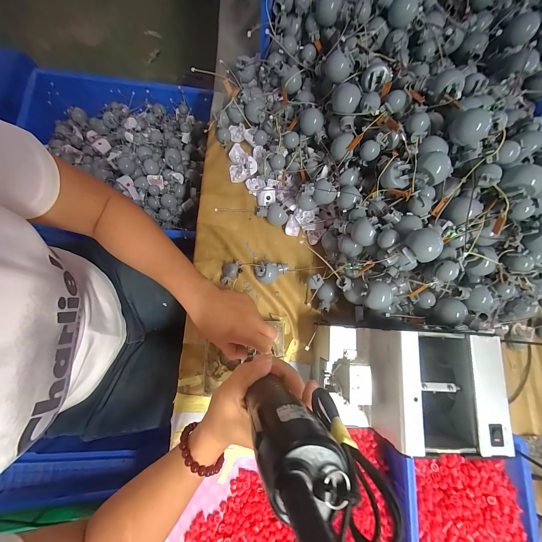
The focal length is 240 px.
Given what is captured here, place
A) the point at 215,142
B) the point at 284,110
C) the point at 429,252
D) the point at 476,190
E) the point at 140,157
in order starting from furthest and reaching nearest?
the point at 140,157, the point at 215,142, the point at 284,110, the point at 476,190, the point at 429,252

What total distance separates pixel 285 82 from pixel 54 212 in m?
0.398

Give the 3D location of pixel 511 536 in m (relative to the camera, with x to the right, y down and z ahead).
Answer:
(0.312, 0.345, 0.310)

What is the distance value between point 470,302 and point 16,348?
0.483m

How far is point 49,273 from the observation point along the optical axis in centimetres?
22.8

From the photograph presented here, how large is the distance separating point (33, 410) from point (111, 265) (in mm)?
288

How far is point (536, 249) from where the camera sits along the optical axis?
292 mm

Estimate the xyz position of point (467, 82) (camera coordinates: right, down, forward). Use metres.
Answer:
(0.267, -0.256, 0.324)

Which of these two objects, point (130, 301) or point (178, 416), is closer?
point (178, 416)

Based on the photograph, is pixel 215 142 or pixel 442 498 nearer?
pixel 442 498

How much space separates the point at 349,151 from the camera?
32.9 centimetres

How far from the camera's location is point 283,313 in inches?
15.49

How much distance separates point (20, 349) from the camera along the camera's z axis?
194mm

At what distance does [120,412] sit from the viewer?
40.5cm

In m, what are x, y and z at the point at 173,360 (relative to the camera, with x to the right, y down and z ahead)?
(-0.184, 0.169, 0.450)

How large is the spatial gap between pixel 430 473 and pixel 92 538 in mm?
395

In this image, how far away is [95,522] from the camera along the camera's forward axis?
23.0cm

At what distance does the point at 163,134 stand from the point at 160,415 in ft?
2.205

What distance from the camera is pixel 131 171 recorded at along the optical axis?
0.571 metres

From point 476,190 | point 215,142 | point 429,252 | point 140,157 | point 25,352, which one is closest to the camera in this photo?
point 25,352

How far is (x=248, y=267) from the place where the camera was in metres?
0.390

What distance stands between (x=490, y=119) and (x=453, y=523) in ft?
1.624
